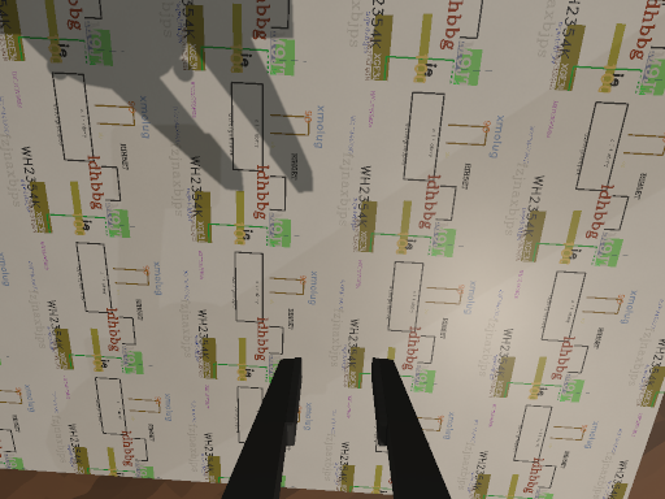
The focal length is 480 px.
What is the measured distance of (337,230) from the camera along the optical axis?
0.591 feet

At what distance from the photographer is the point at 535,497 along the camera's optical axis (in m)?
0.221

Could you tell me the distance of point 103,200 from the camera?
7.06 inches

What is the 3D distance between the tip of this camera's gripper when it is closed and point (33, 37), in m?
0.149

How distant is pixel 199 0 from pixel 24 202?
0.100m

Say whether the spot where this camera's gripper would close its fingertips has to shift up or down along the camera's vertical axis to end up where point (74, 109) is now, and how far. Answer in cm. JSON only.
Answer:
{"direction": "up", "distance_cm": 8.0}

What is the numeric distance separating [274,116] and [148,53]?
0.047 m

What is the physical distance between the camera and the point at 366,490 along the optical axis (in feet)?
0.731

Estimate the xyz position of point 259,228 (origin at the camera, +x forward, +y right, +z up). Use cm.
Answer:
(18.1, -2.8, 0.8)

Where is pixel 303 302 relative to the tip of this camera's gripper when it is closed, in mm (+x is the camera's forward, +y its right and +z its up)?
(65, -13, 10)

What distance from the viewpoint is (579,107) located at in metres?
0.162

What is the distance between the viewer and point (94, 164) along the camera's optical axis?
175mm

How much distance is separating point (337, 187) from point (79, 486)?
191 mm

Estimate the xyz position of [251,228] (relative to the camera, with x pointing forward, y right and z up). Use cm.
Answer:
(18.1, -3.1, 0.8)

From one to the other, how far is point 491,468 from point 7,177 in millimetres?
234

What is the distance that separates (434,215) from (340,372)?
7.7cm

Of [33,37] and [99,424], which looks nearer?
[33,37]

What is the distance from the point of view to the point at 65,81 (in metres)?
0.165

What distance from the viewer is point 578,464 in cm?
21.3

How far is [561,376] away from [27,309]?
0.223 meters

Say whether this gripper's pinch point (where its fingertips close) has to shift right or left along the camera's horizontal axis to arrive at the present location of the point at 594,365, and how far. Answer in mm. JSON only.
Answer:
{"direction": "right", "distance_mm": 106}

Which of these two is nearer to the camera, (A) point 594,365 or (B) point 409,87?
(B) point 409,87

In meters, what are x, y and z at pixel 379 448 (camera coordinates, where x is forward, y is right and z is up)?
(0.214, 0.021, -0.090)

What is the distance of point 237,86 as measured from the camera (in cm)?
16.4
